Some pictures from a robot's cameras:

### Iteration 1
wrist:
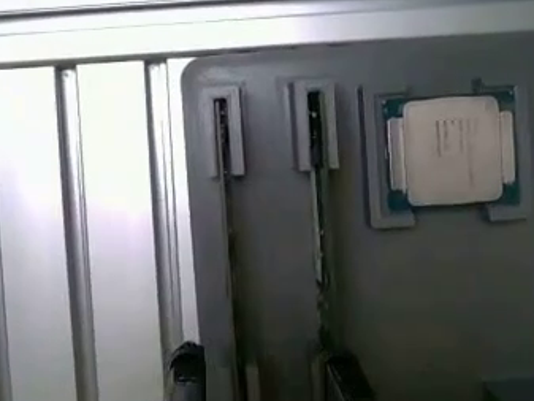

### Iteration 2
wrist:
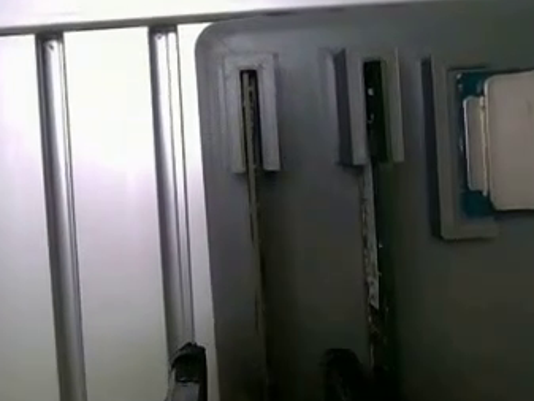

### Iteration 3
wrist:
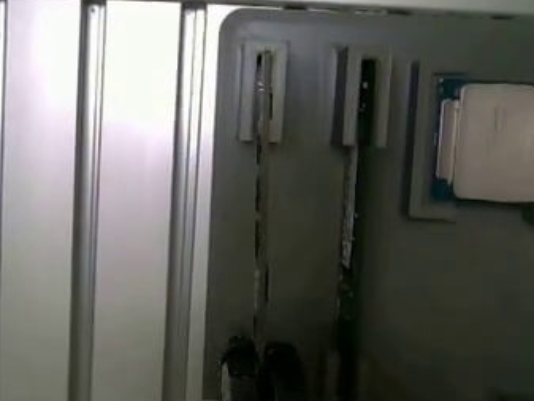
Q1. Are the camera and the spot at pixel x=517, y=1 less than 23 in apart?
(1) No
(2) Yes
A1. (2) Yes

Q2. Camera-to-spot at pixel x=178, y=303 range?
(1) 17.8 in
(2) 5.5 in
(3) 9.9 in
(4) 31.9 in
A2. (3) 9.9 in

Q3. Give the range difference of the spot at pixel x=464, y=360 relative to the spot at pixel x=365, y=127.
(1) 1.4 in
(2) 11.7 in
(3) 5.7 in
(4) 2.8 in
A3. (1) 1.4 in

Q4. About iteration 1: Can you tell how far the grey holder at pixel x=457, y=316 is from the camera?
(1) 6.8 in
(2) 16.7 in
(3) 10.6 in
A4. (3) 10.6 in

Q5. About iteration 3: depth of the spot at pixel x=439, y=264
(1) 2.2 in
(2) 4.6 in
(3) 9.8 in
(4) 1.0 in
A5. (3) 9.8 in

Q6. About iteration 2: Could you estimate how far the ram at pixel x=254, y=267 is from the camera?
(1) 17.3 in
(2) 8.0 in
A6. (2) 8.0 in

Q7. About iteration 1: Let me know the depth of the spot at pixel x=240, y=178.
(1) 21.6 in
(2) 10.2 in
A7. (2) 10.2 in

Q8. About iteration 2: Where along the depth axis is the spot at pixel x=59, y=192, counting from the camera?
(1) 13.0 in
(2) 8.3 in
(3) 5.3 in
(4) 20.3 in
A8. (2) 8.3 in

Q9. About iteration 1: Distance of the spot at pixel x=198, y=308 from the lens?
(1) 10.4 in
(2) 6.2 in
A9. (1) 10.4 in

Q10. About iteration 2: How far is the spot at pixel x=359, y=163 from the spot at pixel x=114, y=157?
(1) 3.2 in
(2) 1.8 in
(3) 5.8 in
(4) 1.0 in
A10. (1) 3.2 in

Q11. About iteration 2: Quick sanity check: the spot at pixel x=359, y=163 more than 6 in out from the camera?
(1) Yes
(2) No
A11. (1) Yes

